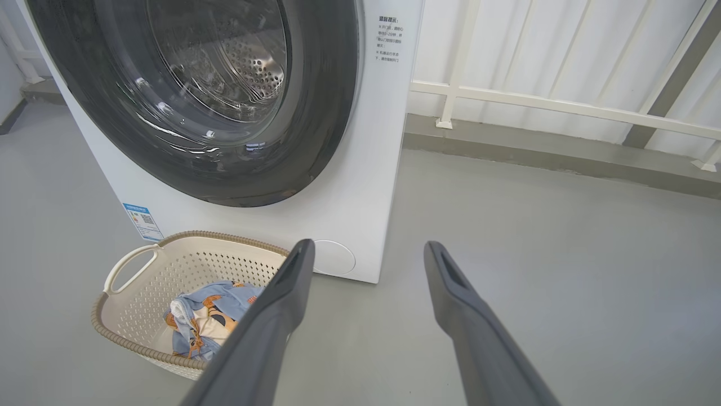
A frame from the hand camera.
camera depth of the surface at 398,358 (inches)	19.0
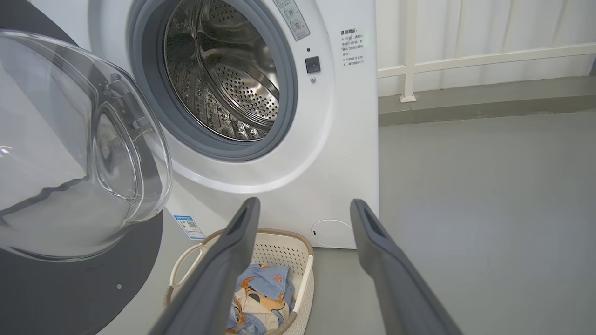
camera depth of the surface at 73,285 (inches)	9.3
